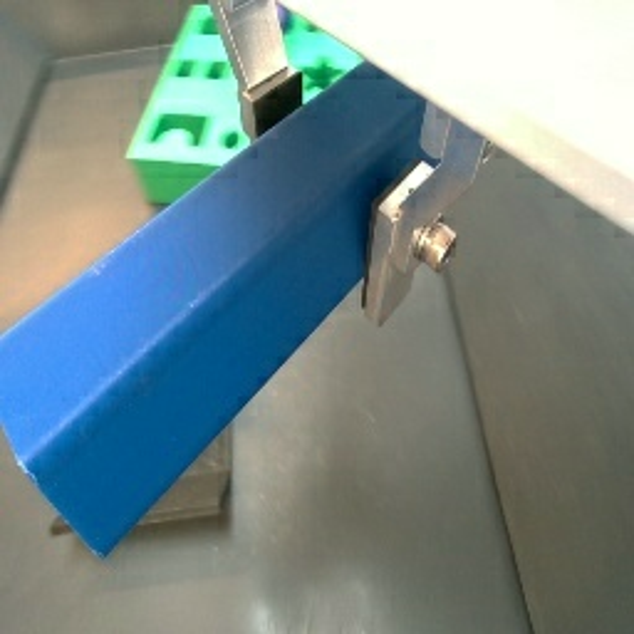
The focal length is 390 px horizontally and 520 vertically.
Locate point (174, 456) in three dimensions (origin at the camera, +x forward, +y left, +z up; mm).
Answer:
(97, 34, -27)

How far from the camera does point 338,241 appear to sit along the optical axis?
0.115 m

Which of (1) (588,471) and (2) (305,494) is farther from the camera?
(2) (305,494)

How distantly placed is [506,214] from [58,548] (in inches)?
16.45

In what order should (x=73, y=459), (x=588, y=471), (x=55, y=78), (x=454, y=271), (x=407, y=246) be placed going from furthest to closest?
(x=55, y=78), (x=454, y=271), (x=588, y=471), (x=407, y=246), (x=73, y=459)

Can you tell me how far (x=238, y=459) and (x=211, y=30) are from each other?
42.6cm

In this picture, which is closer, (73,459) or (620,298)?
(73,459)

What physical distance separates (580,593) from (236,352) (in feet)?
0.851

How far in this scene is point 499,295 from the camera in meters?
0.321

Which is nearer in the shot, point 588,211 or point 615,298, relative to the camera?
point 615,298

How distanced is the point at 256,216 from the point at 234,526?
0.798ft

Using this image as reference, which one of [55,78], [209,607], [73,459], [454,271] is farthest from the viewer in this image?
[55,78]

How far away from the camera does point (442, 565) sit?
10.90 inches

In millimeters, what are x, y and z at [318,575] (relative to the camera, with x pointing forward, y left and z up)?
(279, -6, -141)

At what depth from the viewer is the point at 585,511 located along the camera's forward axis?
24.2cm

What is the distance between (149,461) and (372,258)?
76 mm

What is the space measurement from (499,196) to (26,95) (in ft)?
1.973

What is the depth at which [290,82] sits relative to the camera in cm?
14.0

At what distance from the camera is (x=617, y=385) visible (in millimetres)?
242

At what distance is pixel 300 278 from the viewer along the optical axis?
0.356 feet

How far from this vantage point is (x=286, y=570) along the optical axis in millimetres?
281

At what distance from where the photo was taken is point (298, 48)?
0.461m

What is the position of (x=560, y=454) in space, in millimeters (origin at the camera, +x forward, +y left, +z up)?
(260, -170, -70)
